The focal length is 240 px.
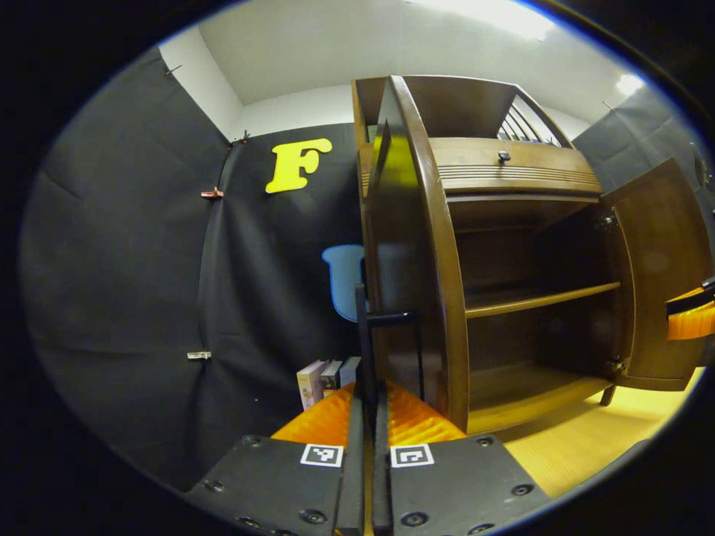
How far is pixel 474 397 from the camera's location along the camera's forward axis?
48.9 centimetres

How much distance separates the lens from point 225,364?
0.752 meters

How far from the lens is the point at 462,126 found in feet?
2.498

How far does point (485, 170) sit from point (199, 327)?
1.013 meters

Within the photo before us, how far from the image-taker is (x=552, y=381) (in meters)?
0.420

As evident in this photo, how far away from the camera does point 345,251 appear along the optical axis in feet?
2.869

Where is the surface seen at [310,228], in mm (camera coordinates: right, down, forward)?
(-180, -173, 892)

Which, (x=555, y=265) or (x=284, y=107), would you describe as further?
(x=284, y=107)

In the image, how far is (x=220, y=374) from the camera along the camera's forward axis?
73.0 centimetres

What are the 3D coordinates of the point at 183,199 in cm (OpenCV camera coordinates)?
(-68.1, -29.9, 71.2)

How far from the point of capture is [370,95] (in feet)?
2.061

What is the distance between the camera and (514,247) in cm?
62.9

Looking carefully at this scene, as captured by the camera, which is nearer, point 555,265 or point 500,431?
point 500,431

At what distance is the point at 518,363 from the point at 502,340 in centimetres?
12.3

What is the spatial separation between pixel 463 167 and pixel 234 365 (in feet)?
3.307

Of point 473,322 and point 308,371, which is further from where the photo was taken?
point 473,322

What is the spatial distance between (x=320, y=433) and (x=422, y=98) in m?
0.979
